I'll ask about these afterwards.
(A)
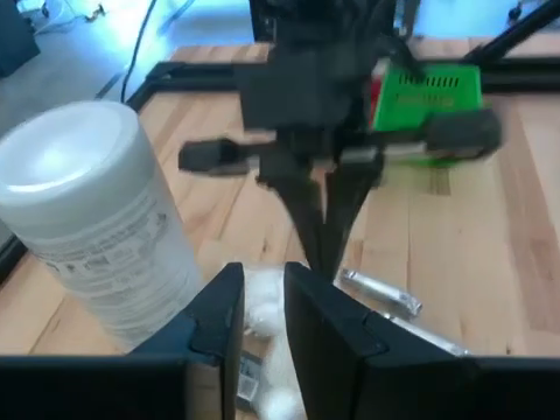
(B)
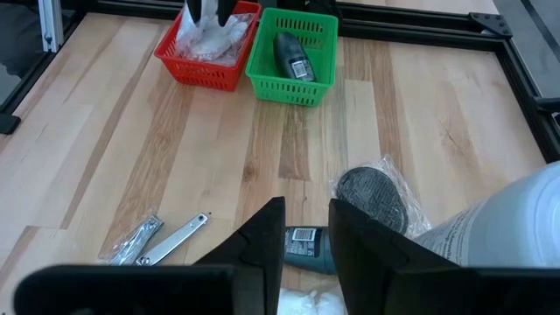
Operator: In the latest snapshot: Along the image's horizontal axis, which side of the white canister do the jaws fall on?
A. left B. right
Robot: A
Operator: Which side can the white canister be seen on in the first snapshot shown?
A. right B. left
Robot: B
